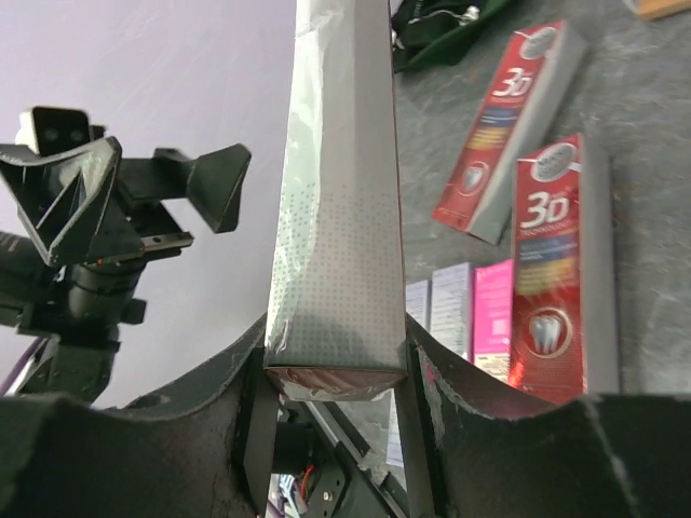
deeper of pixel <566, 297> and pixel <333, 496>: pixel <333, 496>
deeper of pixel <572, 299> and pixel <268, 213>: pixel <268, 213>
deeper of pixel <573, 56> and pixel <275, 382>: pixel <573, 56>
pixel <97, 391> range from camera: 376 mm
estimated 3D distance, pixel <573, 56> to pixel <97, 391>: 514 mm
